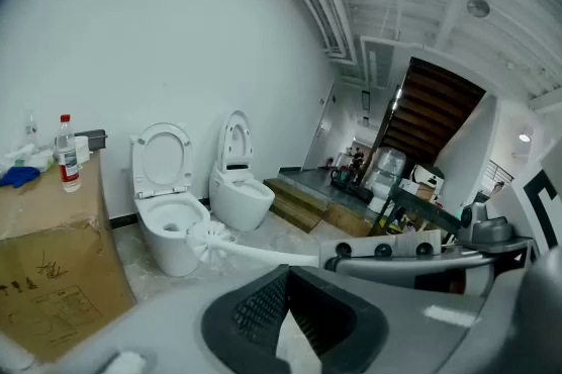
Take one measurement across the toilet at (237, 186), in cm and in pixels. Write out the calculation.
True size ~ 87.0 cm
Edge pixels: (219, 135), (252, 228)
Size in pixels = sqrt((252 - 219)**2 + (228 - 135)**2) = 99 px
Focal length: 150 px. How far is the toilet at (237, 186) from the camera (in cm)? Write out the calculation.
Depth = focal length * true size / size in pixels = 150 * 87.0 / 99 = 131.8 cm
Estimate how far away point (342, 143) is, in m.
5.201
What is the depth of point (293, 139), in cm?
250.4
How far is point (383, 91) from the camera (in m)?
2.681
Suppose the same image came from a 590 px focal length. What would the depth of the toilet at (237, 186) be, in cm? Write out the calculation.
Depth = focal length * true size / size in pixels = 590 * 87.0 / 99 = 518.5 cm
